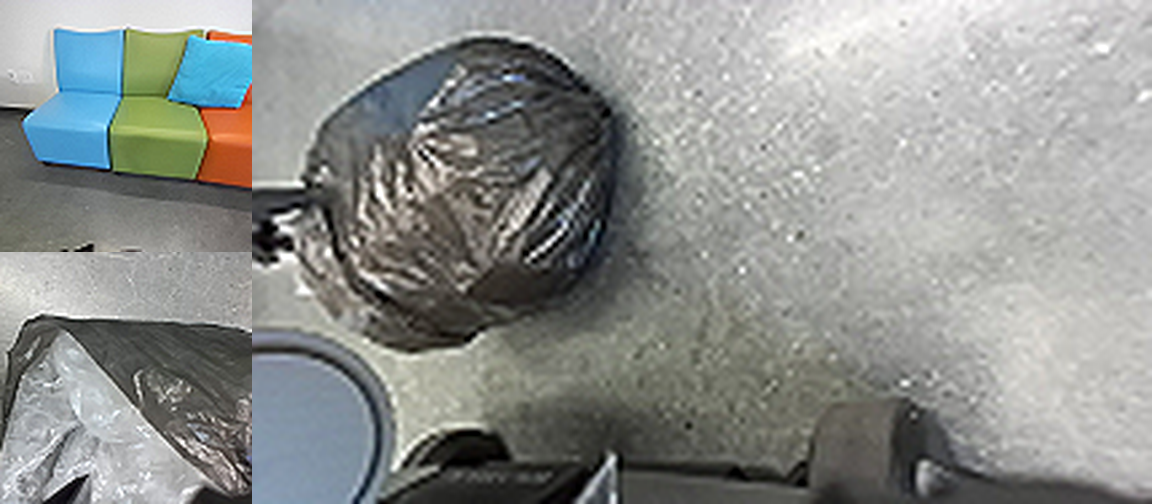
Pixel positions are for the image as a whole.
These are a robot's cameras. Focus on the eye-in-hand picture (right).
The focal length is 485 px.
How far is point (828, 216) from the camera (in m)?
0.404
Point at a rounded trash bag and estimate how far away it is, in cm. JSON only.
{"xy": [474, 195], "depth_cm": 40.4}
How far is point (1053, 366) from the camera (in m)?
0.328
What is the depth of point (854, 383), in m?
0.405
